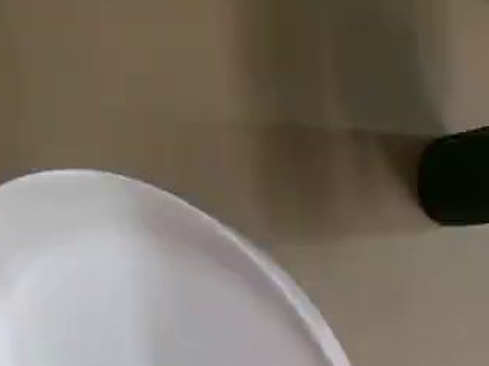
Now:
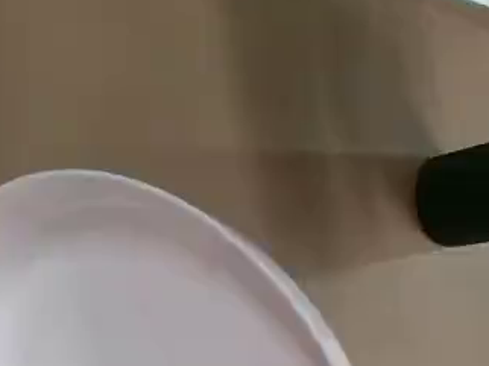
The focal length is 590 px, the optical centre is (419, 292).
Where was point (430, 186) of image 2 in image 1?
[431, 167]
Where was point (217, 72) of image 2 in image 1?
[223, 44]
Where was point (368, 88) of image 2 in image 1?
[376, 67]
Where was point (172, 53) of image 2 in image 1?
[179, 25]
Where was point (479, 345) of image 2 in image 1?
[474, 325]
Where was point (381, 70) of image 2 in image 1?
[392, 50]
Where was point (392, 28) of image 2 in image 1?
[407, 8]
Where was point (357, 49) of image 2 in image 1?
[368, 28]
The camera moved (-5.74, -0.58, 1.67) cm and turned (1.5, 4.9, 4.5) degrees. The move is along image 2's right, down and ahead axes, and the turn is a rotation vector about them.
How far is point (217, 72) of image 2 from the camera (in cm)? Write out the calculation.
Same point in image 1: (223, 44)
Lens distortion: small
Without the rotation = (223, 44) rotated by (-1.5, -4.9, -4.5) degrees = (149, 72)
Disparity in x = 149 - 217 = -68 px
Pixels from centre = 149 - 419 = -270 px
Depth = (focal length * move right - pixels from centre * move ahead) / disparity = (590 * (-5.74) - (-270) * 1.67) / (-68) = (-3386.6 - (-450.9)) / (-68) = -2935.7 / (-68) = 43.2 cm
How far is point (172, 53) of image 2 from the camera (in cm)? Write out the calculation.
Same point in image 1: (179, 25)
Lens distortion: small
Without the rotation = (179, 25) rotated by (-1.5, -4.9, -4.5) degrees = (100, 55)
Disparity in x = 100 - 172 = -72 px
Pixels from centre = 100 - 419 = -319 px
Depth = (focal length * move right - pixels from centre * move ahead) / disparity = (590 * (-5.74) - (-319) * 1.67) / (-72) = (-3386.6 - (-532.73)) / (-72) = -2853.87 / (-72) = 39.6 cm
